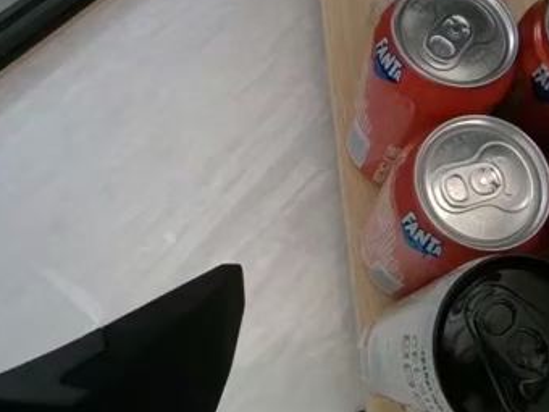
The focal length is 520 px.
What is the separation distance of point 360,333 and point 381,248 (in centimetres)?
7.4

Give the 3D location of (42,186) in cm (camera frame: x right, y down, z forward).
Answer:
(-14.5, -1.3, 36.1)

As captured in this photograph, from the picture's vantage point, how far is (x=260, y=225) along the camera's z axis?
0.351 meters

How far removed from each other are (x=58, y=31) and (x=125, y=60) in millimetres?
51

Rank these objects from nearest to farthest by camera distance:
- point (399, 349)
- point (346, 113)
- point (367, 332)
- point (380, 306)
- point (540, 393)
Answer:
1. point (540, 393)
2. point (399, 349)
3. point (367, 332)
4. point (380, 306)
5. point (346, 113)

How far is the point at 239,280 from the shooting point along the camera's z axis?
4.32 inches

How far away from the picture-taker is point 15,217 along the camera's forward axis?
1.167 feet

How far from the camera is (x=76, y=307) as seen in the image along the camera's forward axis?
339mm

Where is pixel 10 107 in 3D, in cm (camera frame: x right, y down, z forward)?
(-17.3, -6.6, 37.7)

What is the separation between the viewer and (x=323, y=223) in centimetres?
35.0

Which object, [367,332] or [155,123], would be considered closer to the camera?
[367,332]

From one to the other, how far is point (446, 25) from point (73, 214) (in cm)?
25.9

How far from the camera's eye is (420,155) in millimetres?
190

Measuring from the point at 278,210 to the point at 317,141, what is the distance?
5.7 cm

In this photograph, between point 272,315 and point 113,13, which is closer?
point 272,315

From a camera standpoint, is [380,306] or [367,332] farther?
[380,306]

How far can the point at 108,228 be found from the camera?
35.2 cm

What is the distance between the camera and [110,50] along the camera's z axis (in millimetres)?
389

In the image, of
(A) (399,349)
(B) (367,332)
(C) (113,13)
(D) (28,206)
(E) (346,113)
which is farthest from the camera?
(C) (113,13)

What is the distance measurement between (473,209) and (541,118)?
72 millimetres

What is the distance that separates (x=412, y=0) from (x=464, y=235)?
0.332 ft

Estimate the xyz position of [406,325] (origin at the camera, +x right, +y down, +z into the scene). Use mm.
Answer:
(44, 40, 170)

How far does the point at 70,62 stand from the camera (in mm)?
386
